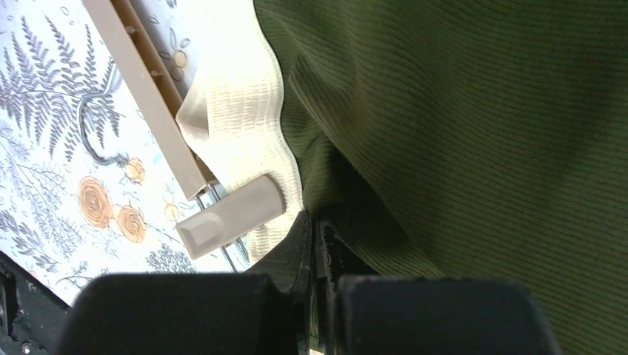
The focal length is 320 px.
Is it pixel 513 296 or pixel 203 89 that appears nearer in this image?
pixel 513 296

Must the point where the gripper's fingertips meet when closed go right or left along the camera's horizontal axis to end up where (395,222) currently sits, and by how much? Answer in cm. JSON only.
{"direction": "right", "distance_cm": 3.2}

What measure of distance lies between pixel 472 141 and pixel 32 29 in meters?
0.29

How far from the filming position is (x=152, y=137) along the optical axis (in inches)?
7.64

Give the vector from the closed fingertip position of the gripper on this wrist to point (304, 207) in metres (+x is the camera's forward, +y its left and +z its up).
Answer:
(-0.013, 0.004, 0.006)

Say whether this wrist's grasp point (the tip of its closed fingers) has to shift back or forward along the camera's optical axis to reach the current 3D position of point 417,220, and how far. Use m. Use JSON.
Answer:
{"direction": "back", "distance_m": 0.031}

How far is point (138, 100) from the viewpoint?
17.5 cm

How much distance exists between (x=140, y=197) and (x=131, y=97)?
64 mm

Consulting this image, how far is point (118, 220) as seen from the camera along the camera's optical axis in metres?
0.22

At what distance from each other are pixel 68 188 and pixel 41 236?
72 mm

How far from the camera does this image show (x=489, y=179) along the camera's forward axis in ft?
0.36

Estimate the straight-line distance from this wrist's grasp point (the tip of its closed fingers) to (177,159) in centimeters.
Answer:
8.1

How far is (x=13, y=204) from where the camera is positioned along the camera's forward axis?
0.29 meters

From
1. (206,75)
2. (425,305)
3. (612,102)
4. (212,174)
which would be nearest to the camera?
(425,305)

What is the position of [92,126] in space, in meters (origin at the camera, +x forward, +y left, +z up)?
(0.216, 0.153, 0.037)

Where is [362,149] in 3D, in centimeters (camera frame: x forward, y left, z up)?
(11.6, -1.6, 1.2)

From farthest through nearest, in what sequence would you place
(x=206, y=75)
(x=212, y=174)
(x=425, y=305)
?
(x=212, y=174) → (x=206, y=75) → (x=425, y=305)

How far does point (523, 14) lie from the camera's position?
0.10m

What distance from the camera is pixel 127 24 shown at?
0.570ft

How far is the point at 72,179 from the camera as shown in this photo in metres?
0.24

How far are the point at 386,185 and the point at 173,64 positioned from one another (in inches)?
5.37

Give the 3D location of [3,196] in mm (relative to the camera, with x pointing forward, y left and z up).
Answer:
(291, 287, -14)

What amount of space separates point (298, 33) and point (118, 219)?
0.616 ft

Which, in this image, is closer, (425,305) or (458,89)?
(425,305)

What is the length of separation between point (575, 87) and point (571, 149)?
1.9cm

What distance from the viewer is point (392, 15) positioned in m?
0.10

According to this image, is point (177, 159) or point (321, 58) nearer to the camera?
point (321, 58)
